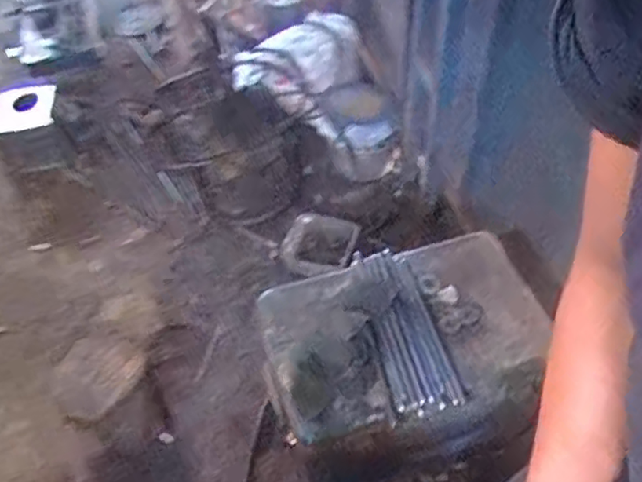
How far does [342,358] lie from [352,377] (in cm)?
3.8

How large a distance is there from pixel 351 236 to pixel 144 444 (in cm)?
73.1

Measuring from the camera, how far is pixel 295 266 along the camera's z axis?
1615 mm

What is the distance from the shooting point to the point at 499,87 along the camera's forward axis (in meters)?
1.27

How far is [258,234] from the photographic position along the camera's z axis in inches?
67.19

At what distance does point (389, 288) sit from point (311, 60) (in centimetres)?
98.7

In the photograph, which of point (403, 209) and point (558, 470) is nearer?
point (558, 470)

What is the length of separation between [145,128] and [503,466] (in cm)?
138.9

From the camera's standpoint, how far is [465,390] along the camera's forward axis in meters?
1.01

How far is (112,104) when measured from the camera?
2.05 metres

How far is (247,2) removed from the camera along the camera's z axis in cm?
252.8

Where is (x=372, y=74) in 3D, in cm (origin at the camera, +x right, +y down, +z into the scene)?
(16.7, -53.9, 196.6)

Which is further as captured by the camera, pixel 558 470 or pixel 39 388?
pixel 39 388

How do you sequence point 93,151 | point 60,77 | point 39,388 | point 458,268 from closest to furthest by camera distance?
point 458,268
point 39,388
point 93,151
point 60,77

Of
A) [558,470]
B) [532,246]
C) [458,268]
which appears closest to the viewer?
[558,470]

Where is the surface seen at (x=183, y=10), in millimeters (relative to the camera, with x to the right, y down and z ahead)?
(-478, -799, 2101)

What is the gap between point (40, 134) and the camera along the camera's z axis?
214.6cm

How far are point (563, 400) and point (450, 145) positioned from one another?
3.524ft

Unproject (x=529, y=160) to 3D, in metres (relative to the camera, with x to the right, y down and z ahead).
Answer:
(0.453, -0.175, 1.317)

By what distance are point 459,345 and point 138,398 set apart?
2.445ft

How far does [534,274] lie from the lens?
1311 mm

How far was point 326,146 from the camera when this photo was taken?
177.7 centimetres

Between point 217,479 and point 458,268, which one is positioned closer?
point 458,268
